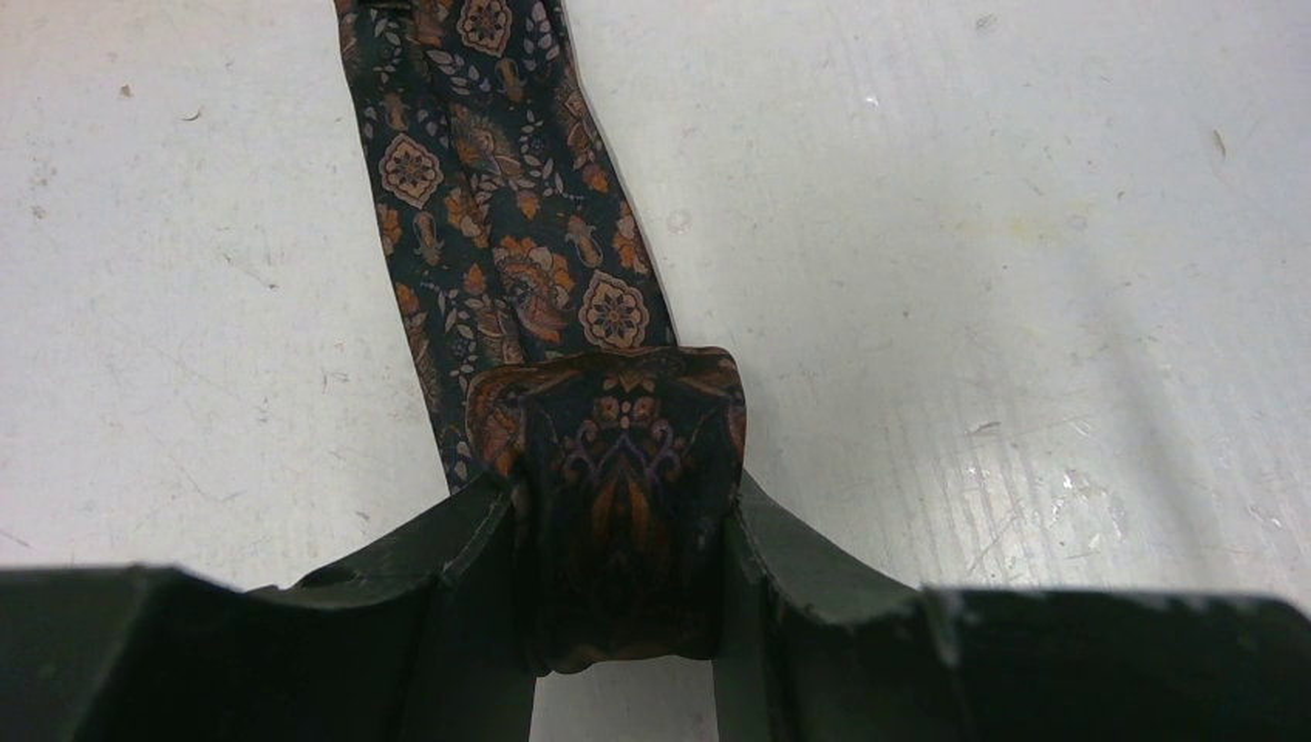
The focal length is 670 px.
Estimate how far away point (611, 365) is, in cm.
11.7
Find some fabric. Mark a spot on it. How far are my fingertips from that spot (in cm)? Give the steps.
Where the fingertips would meet: at (628, 455), depth ≈ 14.9 cm
Fabric: at (585, 410), depth ≈ 11.0 cm
Ahead = object depth - fingertip depth = 11.0 - 14.9 = -3.9 cm
Right of the fingertips ≈ -0.6 cm
Down from the fingertips ≈ -1.2 cm
Total distance = √(ahead² + right² + down²) = √((-3.9)² + (-0.6)² + (-1.2)²) = 4.1 cm
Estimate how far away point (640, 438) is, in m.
0.109
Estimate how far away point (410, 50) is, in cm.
17.7
